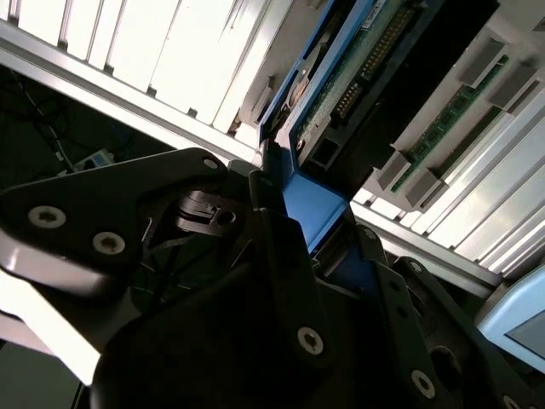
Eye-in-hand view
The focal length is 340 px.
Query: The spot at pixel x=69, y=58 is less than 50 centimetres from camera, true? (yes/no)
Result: yes
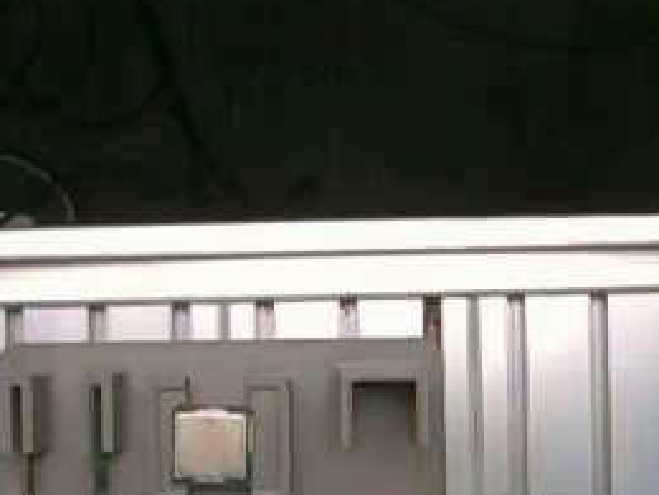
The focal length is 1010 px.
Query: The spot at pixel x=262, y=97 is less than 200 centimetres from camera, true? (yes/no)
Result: yes
